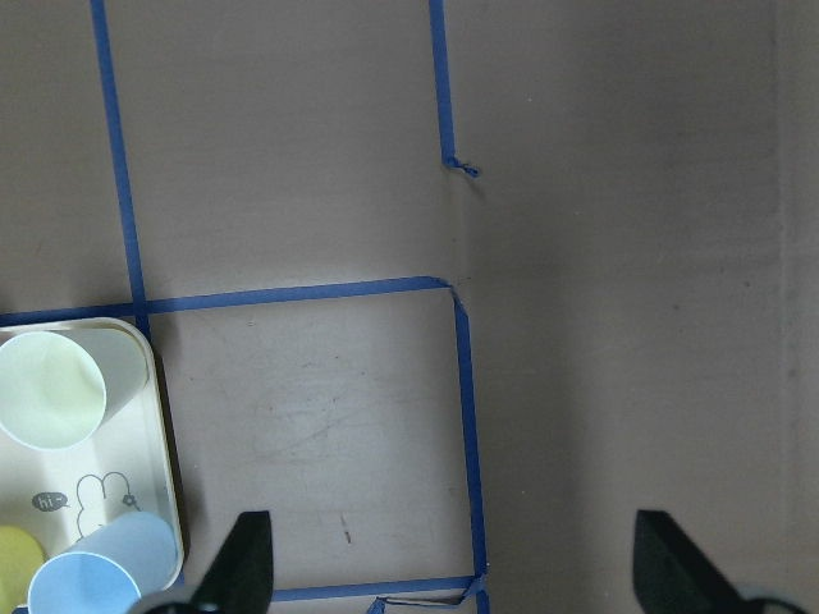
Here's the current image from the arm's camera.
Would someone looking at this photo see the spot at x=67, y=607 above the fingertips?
no
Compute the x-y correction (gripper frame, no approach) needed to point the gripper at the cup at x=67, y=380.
left 27.4 cm, down 2.6 cm
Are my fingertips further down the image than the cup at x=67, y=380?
yes
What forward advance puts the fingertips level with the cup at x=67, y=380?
28.5 cm
